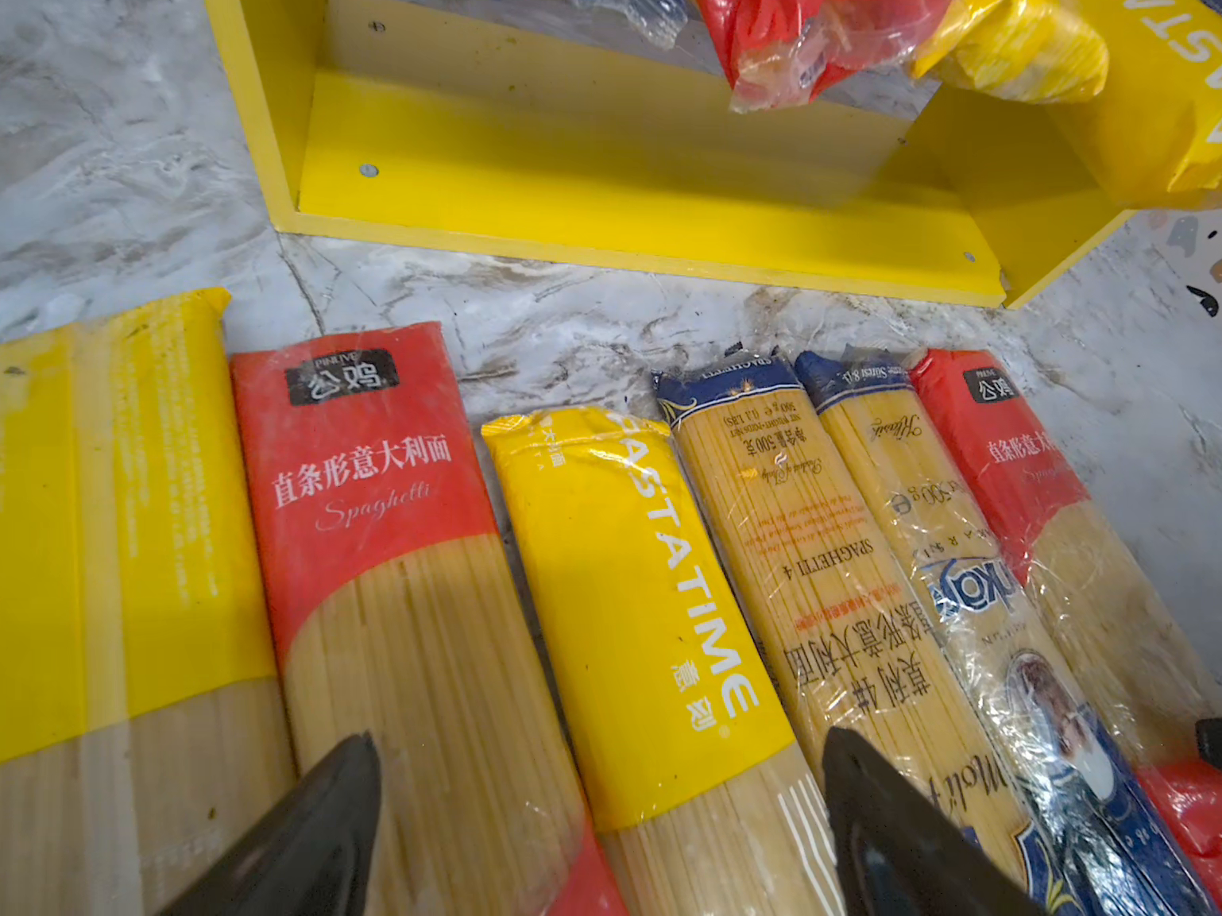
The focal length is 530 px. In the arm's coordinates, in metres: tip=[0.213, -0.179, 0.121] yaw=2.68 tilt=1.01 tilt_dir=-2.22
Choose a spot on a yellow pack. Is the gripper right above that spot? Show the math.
Yellow pack: at (671, 705)
Spot straight below the gripper: (523, 784)
Offset right in the image ≈ 0.051 m
Offset up in the image ≈ 0.022 m
Image right, in the arm's axes = (cos(yaw), sin(yaw)) = (cos(2.68), sin(2.68)) = (-0.895, 0.445)
Image up, in the arm's axes = (-sin(yaw), cos(yaw)) = (-0.445, -0.895)
Move = offset right * image right + offset up * image up = 0.051 * (-0.895, 0.445) + 0.022 * (-0.445, -0.895) = (-0.055, 0.003) m
Target = tip + move = (0.213, -0.179) + (-0.055, 0.003) = (0.158, -0.176) m
Length of the move = sqrt((-0.055)^2 + 0.003^2) = 0.055 m
Lined up (within 0.02 m)? 0.055 >= 0.02, so no
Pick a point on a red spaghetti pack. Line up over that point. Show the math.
Red spaghetti pack: at (803, 24)
Spot straight below the gripper: (523, 784)
Offset right in the image ≈ 0.050 m
Offset up in the image ≈ 0.180 m
Image right, in the arm's axes = (cos(yaw), sin(yaw)) = (cos(2.68), sin(2.68)) = (-0.895, 0.445)
Image up, in the arm's axes = (-sin(yaw), cos(yaw)) = (-0.445, -0.895)
Move = offset right * image right + offset up * image up = 0.050 * (-0.895, 0.445) + 0.180 * (-0.445, -0.895) = (-0.125, -0.139) m
Target = tip + move = (0.213, -0.179) + (-0.125, -0.139) = (0.088, -0.318) m
Length of the move = sqrt((-0.125)^2 + (-0.139)^2) = 0.187 m
Lined up before the move (within 0.02 m)? 0.187 >= 0.02, so no
